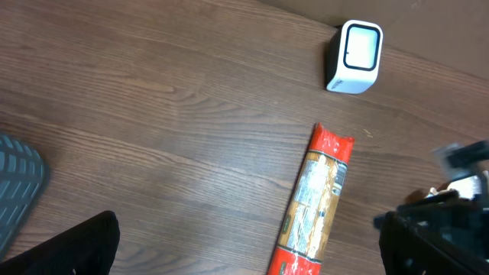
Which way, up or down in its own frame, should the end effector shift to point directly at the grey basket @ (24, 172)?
down
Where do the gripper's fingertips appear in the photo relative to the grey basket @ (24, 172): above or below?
below
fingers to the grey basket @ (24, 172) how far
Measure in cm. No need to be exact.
about 38 cm
